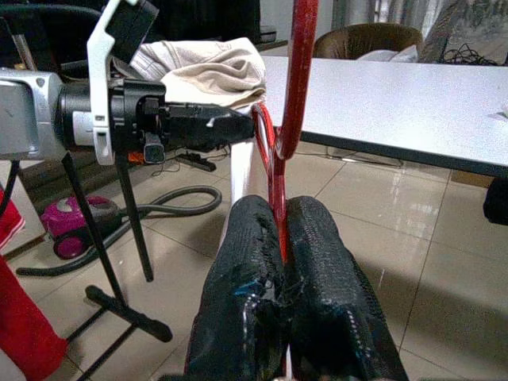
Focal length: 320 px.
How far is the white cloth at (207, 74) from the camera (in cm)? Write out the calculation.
Real size ~ 28.6 cm
Endpoints: (142, 77), (265, 72)
Size in the image = sqrt((265 - 142)**2 + (77 - 72)**2) = 123 px
Distance from the camera = focal length * real size / size in the image = 320 * 28.6 / 123 = 74.4 cm
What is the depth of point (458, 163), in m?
0.399
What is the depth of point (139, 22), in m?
0.218
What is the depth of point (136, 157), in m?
0.244
